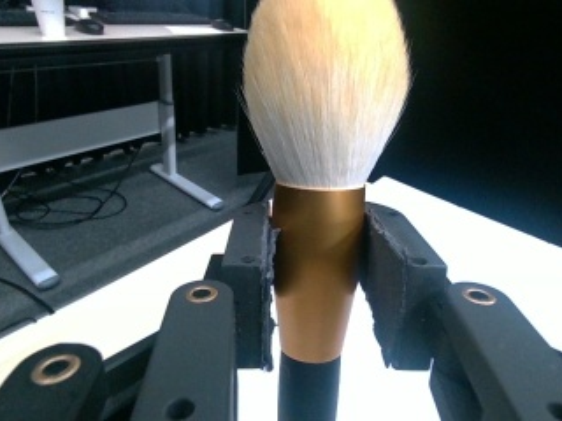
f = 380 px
Camera-to-surface at [264, 116] range?
[A] 7.7 inches [B] 3.5 inches
B
Roughly how far is the surface at [341, 160] from the surface at [543, 265] in the actual scene?
[A] 9.6 inches [B] 19.9 inches [C] 41.6 inches
B
From where this photo was taken, how far away is the surface at [497, 344]?
[A] 2.2 inches [B] 0.2 inches [C] 1.1 inches [D] 0.5 inches
A
How far is the surface at [194, 234] to the surface at [264, 116]?
[A] 97.3 inches [B] 59.7 inches
B
How far is the surface at [497, 344] from the surface at [223, 109]?
[A] 436.8 inches [B] 208.7 inches [C] 99.7 inches
C
Give the range difference of the surface at [223, 109] relative to the surface at [476, 234].
[A] 16.1 inches [B] 35.1 inches [C] 76.5 inches [D] 166.9 inches
C
